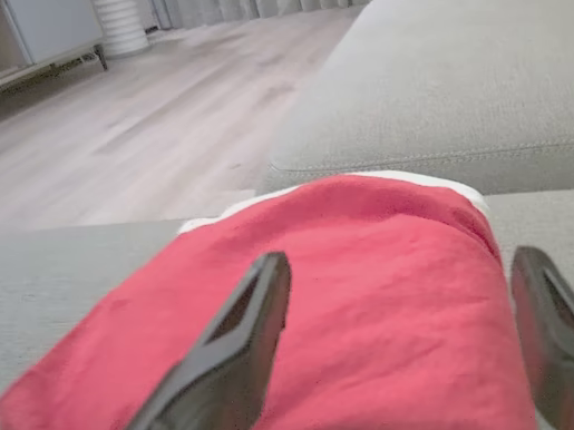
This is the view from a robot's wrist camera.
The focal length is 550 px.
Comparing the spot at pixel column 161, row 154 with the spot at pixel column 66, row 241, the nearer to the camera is the spot at pixel column 66, row 241.
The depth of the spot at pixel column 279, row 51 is 266 cm.
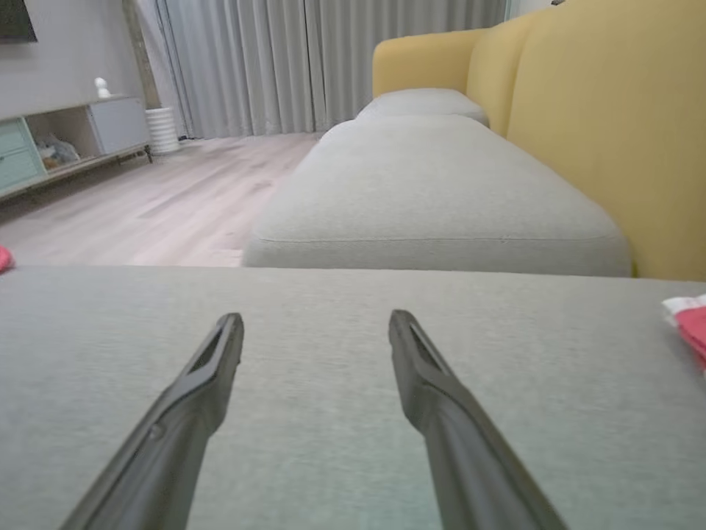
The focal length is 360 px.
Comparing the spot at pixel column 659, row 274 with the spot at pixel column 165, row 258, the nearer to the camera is the spot at pixel column 659, row 274.
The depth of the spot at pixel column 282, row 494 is 15 cm.
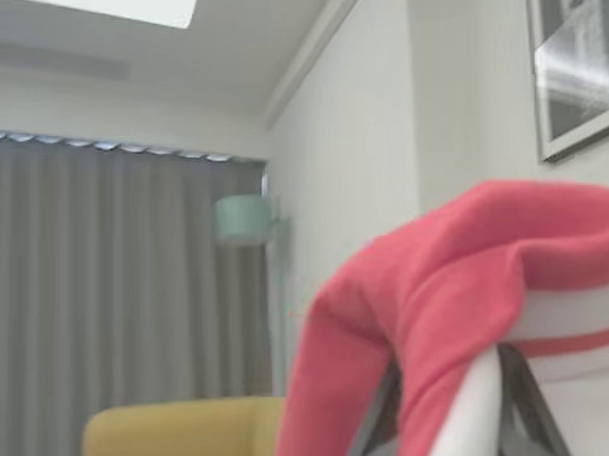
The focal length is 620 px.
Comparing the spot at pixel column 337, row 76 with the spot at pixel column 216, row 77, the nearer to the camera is the spot at pixel column 337, row 76.
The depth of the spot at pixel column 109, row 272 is 354 cm.
